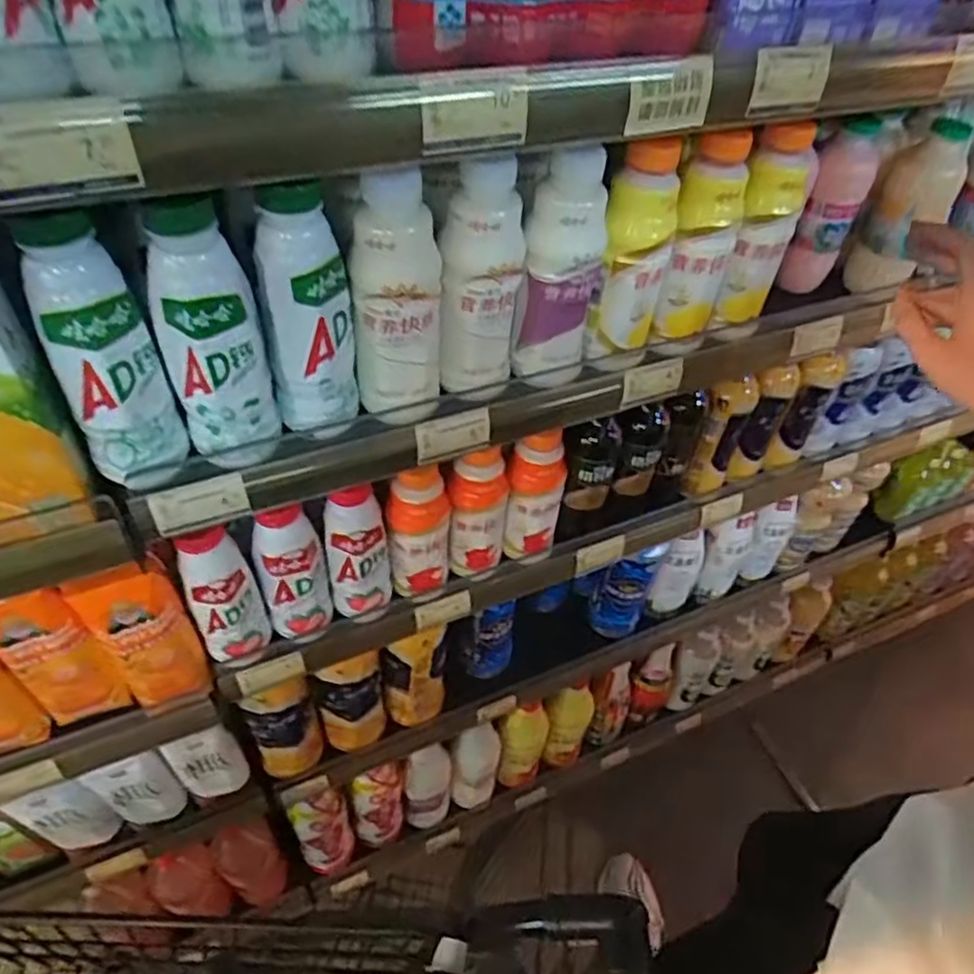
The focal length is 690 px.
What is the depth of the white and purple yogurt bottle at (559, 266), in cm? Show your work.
Edges: (574, 147), (549, 387)
Actual span ≈ 19.0 cm
Apparent span = sqrt((574 - 549)^2 + (387 - 147)^2) = 241 px
Depth = focal length * actual span / apparent span = 690 * 19.0 / 241 = 54.4 cm
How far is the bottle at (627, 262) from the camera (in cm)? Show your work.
Edges: (655, 138), (618, 356)
Actual span ≈ 17.9 cm
Apparent span = sqrt((655 - 618)^2 + (356 - 138)^2) = 221 px
Depth = focal length * actual span / apparent span = 690 * 17.9 / 221 = 55.9 cm
